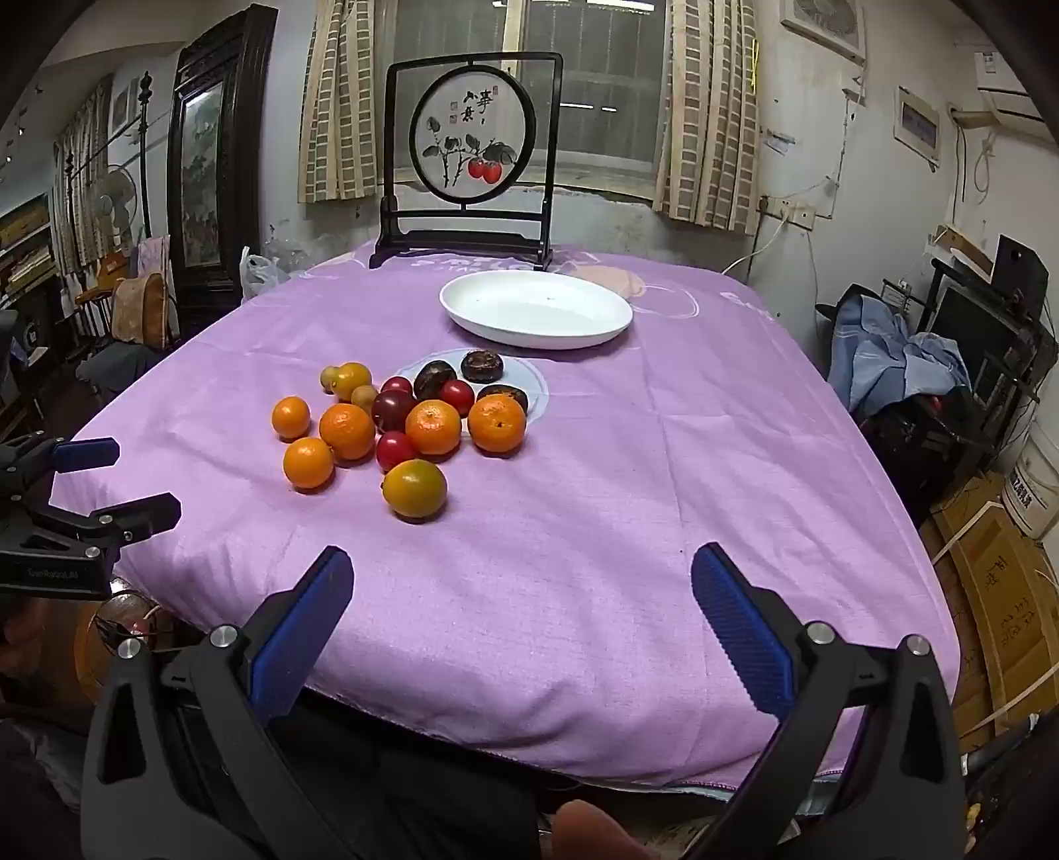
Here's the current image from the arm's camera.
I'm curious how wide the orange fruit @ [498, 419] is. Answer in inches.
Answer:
Approximately 1.7 inches.
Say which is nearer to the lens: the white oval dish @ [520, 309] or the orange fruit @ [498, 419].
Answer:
It looks like the orange fruit is nearer.
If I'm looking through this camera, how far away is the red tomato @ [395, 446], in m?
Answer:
0.282 metres from the camera.
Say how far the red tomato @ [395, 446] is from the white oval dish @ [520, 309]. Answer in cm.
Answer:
I get 34.6 centimetres.
